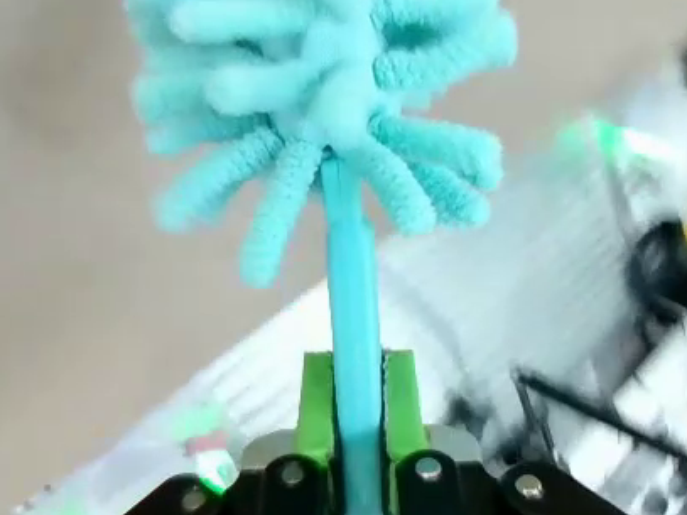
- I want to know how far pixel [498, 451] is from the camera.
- Looks like 85.6 centimetres.
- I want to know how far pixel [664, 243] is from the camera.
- Looks like 92.2 centimetres.
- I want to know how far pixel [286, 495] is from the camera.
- Looks like 10.1 centimetres.
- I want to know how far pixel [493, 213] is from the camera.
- Looks like 74.2 centimetres.
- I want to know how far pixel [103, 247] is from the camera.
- Looks like 36.3 centimetres.
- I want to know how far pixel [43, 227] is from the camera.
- Looks like 33.9 centimetres.
